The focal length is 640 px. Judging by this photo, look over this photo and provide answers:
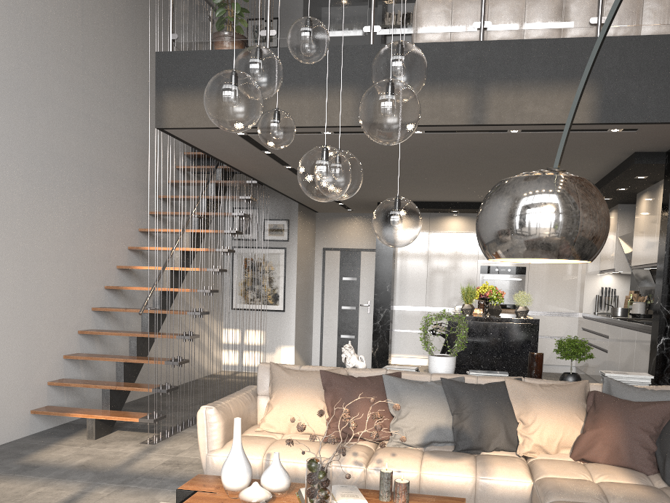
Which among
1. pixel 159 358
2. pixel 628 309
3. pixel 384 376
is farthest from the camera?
pixel 628 309

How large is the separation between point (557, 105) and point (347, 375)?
249cm

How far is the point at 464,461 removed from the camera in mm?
3671

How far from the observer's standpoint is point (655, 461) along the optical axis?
355 centimetres

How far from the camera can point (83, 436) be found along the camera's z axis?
218 inches

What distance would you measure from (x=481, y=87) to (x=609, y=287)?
16.3ft

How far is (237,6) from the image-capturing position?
546 cm

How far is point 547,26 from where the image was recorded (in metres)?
4.96

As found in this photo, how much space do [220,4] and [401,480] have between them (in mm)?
4136

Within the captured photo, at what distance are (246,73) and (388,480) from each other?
77.9 inches

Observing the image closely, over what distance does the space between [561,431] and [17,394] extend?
4.44 metres

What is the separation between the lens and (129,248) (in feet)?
23.9

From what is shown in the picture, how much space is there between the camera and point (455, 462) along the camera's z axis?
3658 mm

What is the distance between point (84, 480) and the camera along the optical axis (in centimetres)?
430

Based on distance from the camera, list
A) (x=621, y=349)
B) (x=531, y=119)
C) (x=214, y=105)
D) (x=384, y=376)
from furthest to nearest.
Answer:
1. (x=621, y=349)
2. (x=531, y=119)
3. (x=384, y=376)
4. (x=214, y=105)

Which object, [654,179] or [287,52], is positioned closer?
[287,52]

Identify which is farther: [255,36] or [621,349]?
[621,349]

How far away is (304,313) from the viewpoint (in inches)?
411

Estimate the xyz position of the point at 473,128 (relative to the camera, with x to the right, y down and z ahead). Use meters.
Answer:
(1.07, -0.93, 5.06)

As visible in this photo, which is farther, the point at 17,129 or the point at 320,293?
the point at 320,293

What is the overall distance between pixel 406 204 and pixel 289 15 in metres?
2.94

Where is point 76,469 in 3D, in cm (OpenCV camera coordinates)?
(-191, 160, 455)

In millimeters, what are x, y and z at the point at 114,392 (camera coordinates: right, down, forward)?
(-2024, 1290, 5753)
